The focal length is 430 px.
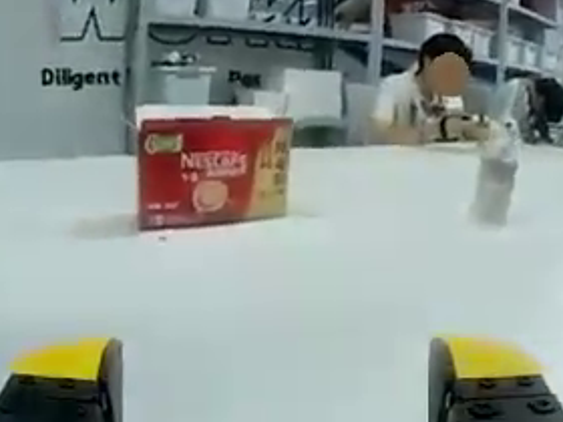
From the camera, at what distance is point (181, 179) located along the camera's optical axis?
0.61m

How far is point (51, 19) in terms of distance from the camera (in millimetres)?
2148

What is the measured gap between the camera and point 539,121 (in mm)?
2213

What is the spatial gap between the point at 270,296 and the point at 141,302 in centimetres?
14.0

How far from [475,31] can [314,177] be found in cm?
289.4

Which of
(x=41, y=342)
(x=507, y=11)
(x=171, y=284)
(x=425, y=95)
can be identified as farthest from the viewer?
(x=507, y=11)

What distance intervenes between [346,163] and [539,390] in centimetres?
109.0

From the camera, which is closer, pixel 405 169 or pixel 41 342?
pixel 41 342

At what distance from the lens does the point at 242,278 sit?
503 mm

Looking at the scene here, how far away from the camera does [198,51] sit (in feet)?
8.68

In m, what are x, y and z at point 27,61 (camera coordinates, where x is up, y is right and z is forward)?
(0.868, -1.592, 2.166)

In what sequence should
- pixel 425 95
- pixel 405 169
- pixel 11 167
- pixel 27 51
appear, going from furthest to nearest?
pixel 27 51 > pixel 425 95 > pixel 405 169 > pixel 11 167

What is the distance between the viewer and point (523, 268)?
534 millimetres

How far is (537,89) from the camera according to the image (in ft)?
7.10

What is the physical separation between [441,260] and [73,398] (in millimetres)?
554

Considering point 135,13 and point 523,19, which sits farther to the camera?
point 523,19

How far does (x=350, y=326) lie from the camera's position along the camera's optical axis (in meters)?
0.41

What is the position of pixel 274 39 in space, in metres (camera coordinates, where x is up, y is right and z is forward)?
(1.224, -0.054, 2.862)

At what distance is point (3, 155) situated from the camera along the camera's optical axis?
2272mm

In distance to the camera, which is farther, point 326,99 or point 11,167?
point 326,99

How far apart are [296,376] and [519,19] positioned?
453.8 cm

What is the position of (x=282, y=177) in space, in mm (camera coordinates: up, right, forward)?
(54, 1, 689)

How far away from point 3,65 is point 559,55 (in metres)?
5.27
